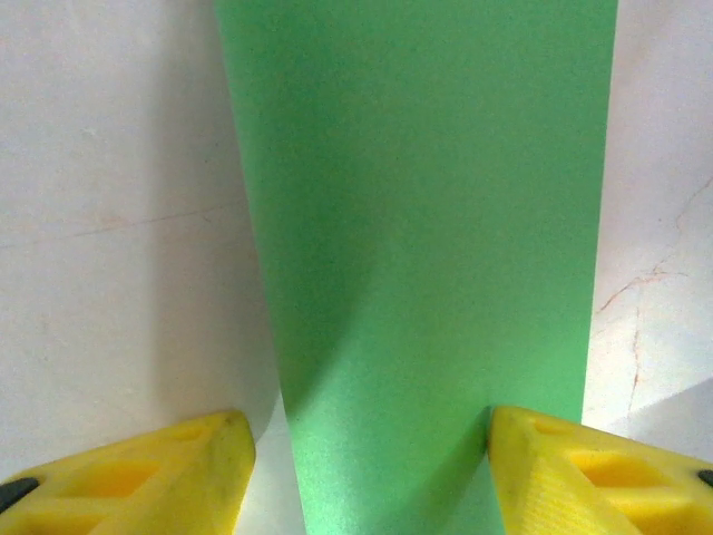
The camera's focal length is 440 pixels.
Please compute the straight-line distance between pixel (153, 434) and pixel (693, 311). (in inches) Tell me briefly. They're about 6.2 inches apart.
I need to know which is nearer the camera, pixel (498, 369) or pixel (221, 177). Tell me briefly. Pixel (221, 177) sits closer.
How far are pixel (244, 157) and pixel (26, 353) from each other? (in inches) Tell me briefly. They're about 1.9 inches apart.
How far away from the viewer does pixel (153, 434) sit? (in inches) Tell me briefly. That's 3.1 inches.
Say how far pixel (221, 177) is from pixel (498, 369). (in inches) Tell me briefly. They're about 3.0 inches apart.
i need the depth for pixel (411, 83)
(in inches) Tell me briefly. Its depth is about 3.1 inches.
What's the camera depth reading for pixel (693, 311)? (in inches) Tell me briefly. It's about 5.4 inches away.
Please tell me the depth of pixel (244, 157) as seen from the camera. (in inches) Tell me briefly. 2.9 inches.
